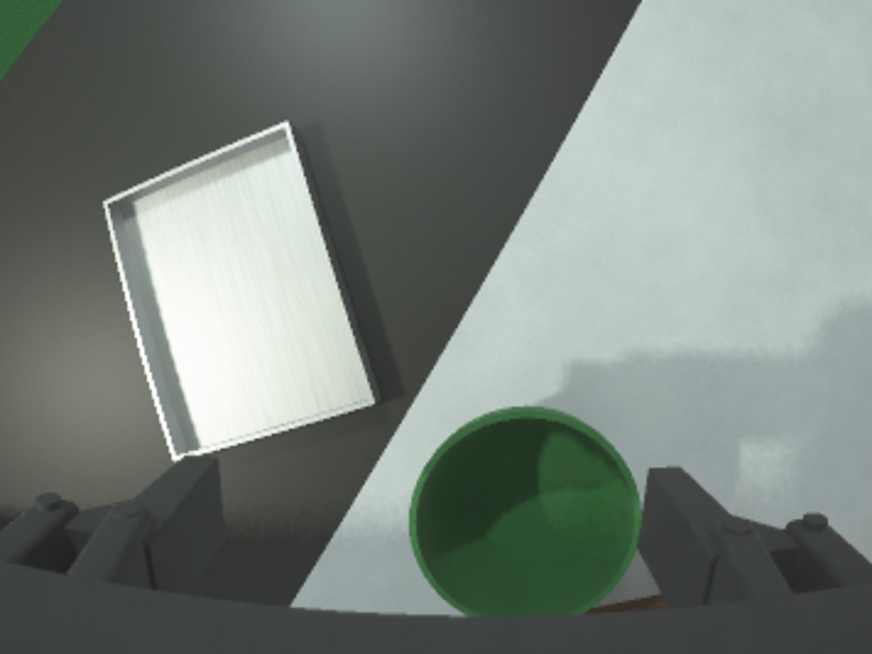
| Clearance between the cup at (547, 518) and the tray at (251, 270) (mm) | 29 |
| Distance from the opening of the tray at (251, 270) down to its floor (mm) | 9 |
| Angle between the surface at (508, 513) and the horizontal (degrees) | 0 |
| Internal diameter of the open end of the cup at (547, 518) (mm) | 59 |
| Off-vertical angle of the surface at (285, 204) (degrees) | 90 |
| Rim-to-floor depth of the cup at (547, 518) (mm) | 40 |
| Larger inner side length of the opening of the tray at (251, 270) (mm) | 95 |
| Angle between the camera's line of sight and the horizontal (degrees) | 83 |
